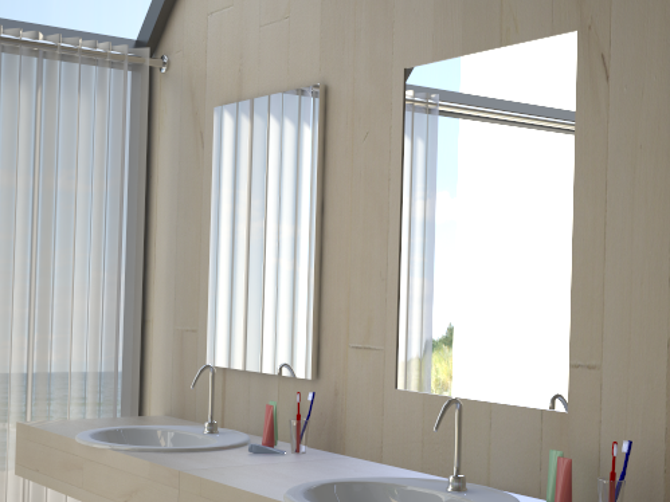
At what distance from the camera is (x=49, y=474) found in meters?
3.78

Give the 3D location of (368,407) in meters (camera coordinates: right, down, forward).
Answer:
(0.09, 0.43, 3.28)

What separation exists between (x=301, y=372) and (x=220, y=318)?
526mm

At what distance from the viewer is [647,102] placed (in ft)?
8.14

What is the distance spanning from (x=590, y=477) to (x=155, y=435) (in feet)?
5.59

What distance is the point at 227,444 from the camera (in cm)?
346

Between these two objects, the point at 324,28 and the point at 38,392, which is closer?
the point at 324,28

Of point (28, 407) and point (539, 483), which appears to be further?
point (28, 407)

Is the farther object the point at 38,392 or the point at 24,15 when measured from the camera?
the point at 24,15

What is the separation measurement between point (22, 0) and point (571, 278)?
491 inches

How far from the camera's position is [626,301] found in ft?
8.22

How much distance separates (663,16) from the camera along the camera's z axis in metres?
2.45

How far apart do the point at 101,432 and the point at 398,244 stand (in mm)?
1201

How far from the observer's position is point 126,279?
14.3ft

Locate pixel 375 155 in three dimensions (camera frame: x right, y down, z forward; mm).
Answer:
(113, -266, 3303)

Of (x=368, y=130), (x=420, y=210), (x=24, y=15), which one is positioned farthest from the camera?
(x=24, y=15)

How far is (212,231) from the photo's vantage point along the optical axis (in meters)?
4.03

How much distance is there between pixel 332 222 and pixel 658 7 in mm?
1289

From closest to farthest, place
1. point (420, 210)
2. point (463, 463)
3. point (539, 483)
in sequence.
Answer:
point (539, 483), point (463, 463), point (420, 210)

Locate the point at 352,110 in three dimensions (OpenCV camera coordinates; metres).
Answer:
(0.05, -0.40, 3.41)

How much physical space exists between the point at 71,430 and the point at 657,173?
2180 mm

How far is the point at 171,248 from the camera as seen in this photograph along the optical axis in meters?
4.34

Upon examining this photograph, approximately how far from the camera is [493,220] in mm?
2883
